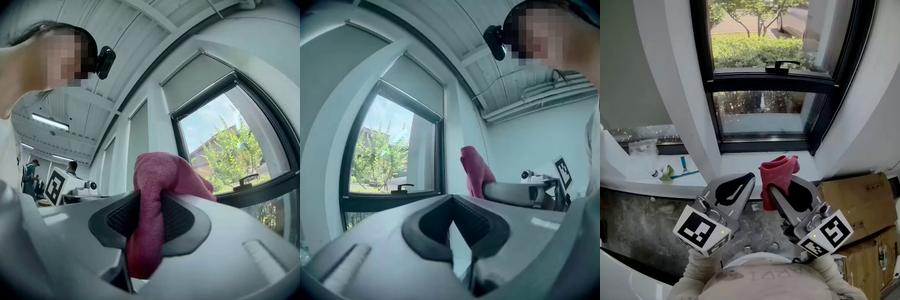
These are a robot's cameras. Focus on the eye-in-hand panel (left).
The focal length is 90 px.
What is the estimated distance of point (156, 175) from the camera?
0.106 metres

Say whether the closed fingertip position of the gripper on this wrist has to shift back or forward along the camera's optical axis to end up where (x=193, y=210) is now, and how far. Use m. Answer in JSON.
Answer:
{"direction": "back", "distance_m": 0.052}

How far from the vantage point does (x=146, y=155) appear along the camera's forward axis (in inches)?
5.15

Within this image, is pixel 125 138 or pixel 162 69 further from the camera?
pixel 125 138

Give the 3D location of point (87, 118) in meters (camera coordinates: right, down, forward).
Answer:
(-1.652, -0.832, 2.004)

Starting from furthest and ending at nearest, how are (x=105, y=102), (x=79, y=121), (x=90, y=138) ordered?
(x=90, y=138), (x=79, y=121), (x=105, y=102)

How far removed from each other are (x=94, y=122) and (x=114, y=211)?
8.948ft

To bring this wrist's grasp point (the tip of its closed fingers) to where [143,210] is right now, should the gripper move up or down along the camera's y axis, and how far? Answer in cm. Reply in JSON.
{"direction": "down", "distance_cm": 2.0}

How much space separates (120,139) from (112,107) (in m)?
0.810

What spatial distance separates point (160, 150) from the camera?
0.553 metres

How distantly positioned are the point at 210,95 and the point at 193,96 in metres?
0.149

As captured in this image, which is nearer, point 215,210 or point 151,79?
point 215,210

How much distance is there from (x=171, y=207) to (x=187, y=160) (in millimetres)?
643

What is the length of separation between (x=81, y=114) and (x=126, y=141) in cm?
162.7

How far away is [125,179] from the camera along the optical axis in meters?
1.191

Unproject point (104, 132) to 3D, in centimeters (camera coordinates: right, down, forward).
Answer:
(-128.4, -48.3, 233.8)

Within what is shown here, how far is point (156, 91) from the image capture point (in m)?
0.937

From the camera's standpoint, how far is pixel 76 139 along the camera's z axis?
260.4 centimetres

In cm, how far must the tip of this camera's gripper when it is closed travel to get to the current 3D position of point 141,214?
3.1

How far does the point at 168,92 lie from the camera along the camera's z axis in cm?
98.5

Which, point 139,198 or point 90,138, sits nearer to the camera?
point 139,198

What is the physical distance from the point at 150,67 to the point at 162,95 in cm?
53.8

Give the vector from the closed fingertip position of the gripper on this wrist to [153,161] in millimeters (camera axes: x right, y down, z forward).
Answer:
(5, -36, 10)

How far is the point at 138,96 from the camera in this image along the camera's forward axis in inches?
52.54

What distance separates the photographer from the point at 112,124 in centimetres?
213.9

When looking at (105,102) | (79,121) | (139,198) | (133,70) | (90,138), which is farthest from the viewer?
(90,138)

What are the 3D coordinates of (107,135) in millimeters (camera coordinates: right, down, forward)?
(-1261, -439, 2481)
